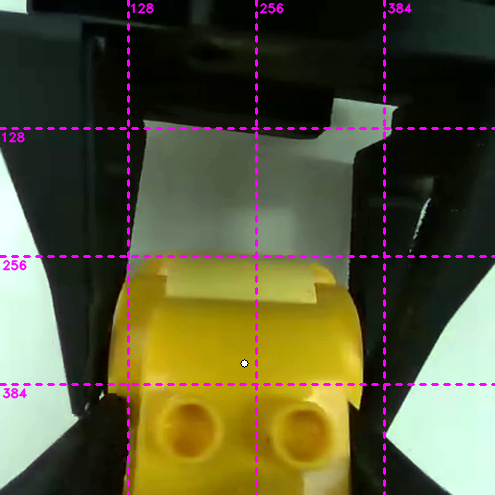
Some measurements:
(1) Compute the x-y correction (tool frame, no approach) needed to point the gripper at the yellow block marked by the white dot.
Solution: Right: 0.4 cm / up: 2.5 cm
